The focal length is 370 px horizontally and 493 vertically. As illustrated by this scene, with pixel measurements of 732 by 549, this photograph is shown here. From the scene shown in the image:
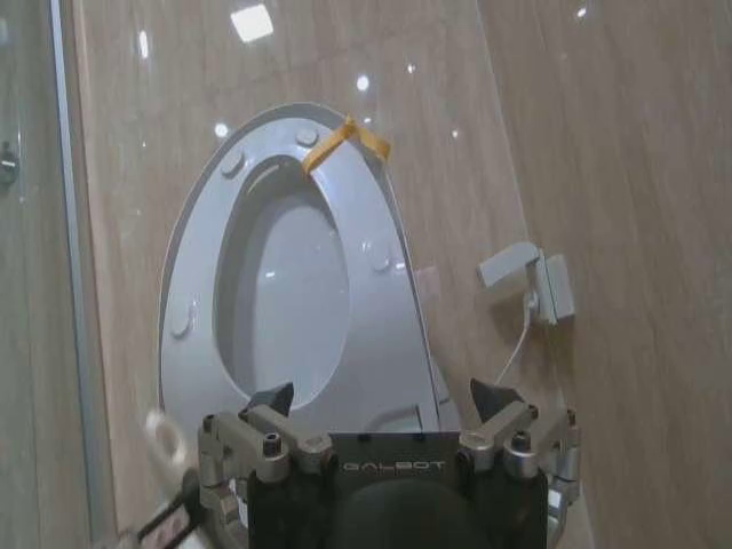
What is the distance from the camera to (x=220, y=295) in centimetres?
55.0

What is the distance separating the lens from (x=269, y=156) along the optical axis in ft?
1.965

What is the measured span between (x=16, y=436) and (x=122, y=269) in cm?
32.4

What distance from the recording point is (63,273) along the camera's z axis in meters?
0.871

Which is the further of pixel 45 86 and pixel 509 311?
pixel 45 86

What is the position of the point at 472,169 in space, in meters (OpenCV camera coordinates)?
(0.235, -0.188, 0.832)

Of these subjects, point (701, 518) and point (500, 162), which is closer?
point (701, 518)

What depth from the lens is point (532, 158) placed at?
0.726m

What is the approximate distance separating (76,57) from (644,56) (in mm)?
1254

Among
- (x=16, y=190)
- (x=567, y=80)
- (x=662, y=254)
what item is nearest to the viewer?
(x=662, y=254)

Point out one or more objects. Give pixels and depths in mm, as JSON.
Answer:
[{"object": "tag", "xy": [343, 135], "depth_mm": 578}, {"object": "lid", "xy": [287, 285], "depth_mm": 600}]

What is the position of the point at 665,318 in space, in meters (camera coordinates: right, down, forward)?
(0.354, 0.033, 0.436)

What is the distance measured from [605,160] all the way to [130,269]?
1002mm

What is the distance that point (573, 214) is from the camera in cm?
61.3

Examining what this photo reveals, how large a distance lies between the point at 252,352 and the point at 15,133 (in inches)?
35.36

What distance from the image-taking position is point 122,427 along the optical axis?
841 millimetres

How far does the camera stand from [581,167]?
1.852ft

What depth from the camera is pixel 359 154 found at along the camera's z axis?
56.2 centimetres
